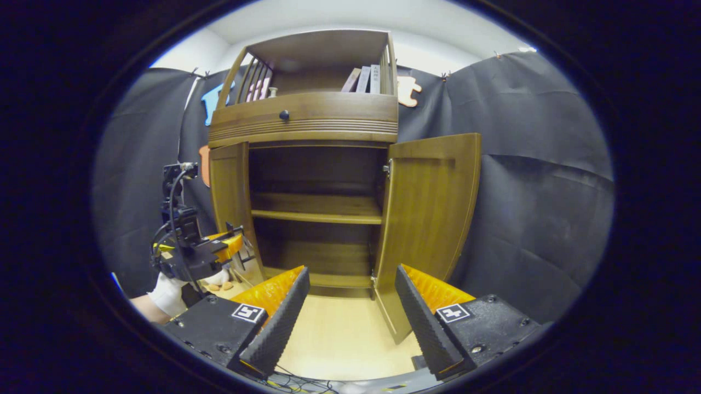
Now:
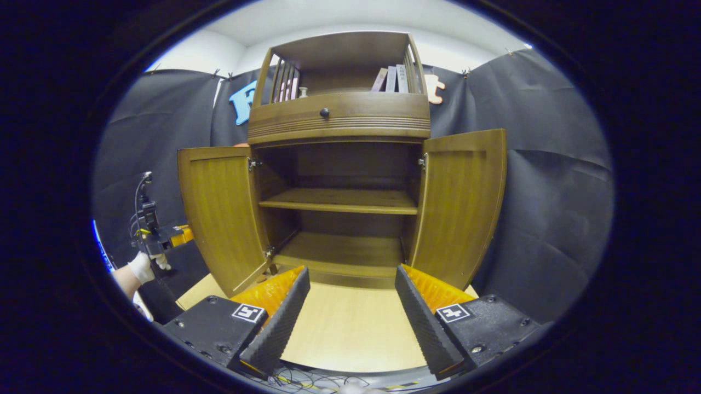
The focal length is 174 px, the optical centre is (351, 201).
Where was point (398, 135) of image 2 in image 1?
[362, 139]
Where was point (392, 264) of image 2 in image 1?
[360, 274]
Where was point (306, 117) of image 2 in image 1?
[267, 120]
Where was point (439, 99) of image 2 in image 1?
[414, 102]
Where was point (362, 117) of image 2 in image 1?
[324, 119]
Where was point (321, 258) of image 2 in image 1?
[287, 267]
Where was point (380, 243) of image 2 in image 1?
[346, 252]
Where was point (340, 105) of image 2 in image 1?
[302, 107]
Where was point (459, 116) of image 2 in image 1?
[433, 120]
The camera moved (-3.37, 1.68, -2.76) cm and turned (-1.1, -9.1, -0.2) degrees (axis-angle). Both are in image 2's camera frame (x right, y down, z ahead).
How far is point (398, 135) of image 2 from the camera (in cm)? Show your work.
Same point in image 1: (362, 139)
Lens distortion: too large to triangulate
Depth by eye ~ 41.7 cm
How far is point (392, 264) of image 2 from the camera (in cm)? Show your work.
Same point in image 1: (360, 274)
Lens distortion: too large to triangulate
Depth by eye ~ 63.5 cm
